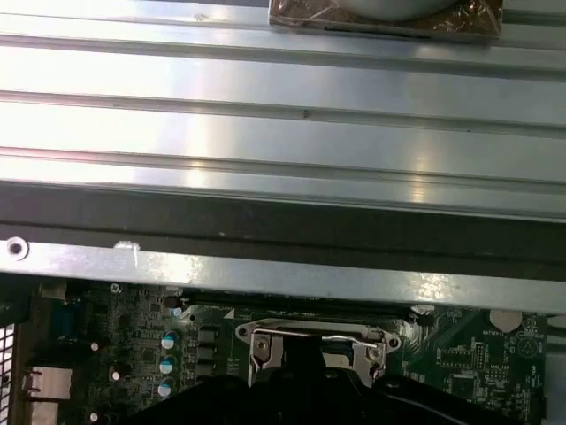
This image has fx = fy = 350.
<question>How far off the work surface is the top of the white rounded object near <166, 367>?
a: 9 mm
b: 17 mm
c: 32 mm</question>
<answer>c</answer>
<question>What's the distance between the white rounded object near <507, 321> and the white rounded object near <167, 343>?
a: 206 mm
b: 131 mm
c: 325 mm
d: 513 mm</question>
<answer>a</answer>
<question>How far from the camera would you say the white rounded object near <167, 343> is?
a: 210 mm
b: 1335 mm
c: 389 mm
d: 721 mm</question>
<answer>a</answer>
